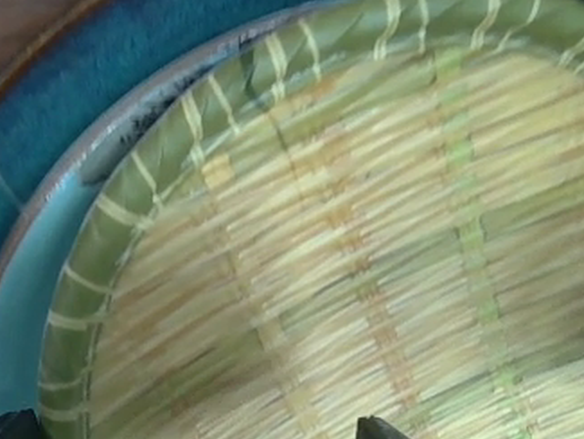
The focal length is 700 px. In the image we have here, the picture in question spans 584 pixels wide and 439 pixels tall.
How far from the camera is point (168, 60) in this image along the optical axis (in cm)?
13.8

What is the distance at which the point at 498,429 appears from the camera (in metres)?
0.195

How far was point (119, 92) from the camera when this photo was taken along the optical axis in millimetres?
137

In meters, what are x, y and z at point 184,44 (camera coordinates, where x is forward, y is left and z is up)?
(0.138, 0.021, 0.033)

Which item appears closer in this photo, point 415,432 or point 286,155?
point 286,155

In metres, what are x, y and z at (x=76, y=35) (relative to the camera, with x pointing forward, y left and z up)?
(0.130, 0.040, 0.034)

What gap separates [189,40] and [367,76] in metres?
0.036

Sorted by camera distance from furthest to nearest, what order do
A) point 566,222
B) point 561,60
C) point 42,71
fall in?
point 566,222 → point 561,60 → point 42,71

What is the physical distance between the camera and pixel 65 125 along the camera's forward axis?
0.440 ft

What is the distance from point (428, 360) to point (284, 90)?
8.5 cm

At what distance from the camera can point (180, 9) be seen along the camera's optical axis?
0.136 meters

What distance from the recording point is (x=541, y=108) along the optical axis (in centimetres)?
16.4

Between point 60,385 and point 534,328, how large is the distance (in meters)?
0.123

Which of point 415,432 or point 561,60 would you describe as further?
point 415,432

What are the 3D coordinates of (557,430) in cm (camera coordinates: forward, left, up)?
(19.9, -7.5, -6.0)

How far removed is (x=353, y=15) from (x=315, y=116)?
0.021 meters

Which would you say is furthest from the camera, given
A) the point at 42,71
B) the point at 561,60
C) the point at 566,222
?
the point at 566,222

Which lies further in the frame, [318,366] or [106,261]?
[318,366]

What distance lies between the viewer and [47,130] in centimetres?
13.3

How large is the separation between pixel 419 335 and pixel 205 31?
92 millimetres

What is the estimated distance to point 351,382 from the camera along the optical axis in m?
0.178

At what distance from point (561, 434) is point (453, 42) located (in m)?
0.118

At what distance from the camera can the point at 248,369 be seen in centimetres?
16.4
